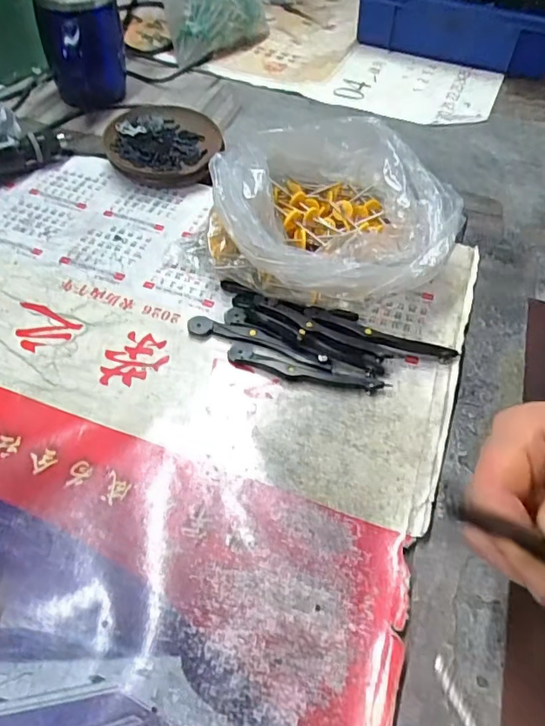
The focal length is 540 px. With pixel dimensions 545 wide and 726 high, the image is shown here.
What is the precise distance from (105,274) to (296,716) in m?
0.340

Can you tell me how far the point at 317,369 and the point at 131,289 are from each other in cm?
16.8

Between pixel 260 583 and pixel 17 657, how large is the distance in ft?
0.426

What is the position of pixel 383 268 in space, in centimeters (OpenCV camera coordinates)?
(7.9, -6.8, 38.8)

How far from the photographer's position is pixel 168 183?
0.514 metres

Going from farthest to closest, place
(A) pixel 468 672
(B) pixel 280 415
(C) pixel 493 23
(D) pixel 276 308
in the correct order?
(C) pixel 493 23, (D) pixel 276 308, (B) pixel 280 415, (A) pixel 468 672

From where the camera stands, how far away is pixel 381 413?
1.217ft

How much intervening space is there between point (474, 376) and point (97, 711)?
30.8 cm

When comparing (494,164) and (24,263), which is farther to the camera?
(494,164)

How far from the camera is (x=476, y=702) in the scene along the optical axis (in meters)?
0.272

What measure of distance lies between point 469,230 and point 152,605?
0.402m

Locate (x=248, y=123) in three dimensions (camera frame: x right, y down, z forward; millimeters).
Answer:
(-27, -268, 594)

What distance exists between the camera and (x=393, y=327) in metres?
0.419

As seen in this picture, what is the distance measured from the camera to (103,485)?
33.0cm

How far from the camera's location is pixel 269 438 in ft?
1.171

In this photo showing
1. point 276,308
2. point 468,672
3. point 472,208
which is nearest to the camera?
point 468,672

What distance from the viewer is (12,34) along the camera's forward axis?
1.976ft

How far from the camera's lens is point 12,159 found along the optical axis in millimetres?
500

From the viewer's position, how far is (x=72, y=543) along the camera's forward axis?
1.012 feet

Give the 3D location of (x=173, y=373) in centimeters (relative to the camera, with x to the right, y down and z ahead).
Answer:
(-7.2, 0.7, 38.6)

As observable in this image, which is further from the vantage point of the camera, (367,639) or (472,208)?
(472,208)

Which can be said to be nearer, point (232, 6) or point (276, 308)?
point (276, 308)

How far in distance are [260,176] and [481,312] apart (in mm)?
205
